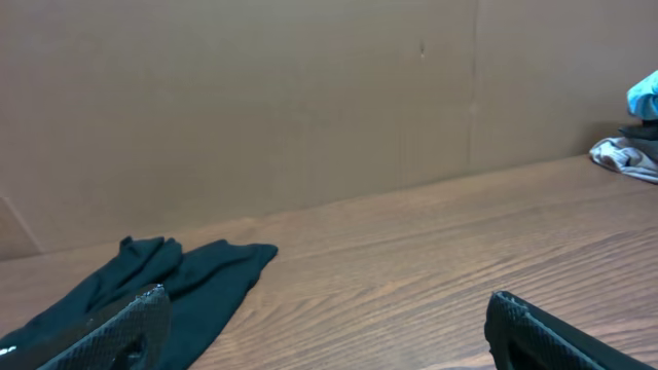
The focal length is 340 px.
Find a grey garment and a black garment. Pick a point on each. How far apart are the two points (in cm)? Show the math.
Grey garment: pixel (615, 153), depth ≈ 60.5 cm
Black garment: pixel (207, 276), depth ≈ 45.0 cm
Difference in the image plane ≈ 71.2 cm
Depth difference = 60.5 − 45.0 = 15.5 cm
Total distance = √(difference in the image plane² + depth difference²) = √(71.2² + 15.5²) = 72.9 cm
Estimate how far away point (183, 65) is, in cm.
49.8
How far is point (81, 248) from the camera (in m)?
0.595
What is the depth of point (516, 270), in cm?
40.4
